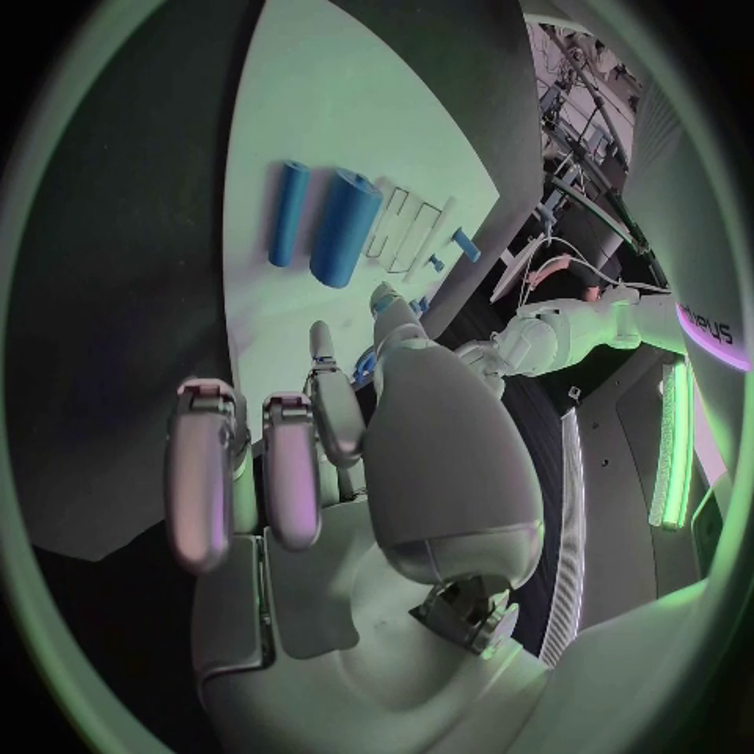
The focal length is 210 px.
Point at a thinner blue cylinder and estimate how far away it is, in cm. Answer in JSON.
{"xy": [294, 181], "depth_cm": 8.7}
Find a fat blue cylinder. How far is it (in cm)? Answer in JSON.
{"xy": [352, 204], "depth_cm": 10.8}
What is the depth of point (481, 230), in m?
0.338
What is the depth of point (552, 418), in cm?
225.9
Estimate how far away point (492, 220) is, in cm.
34.2
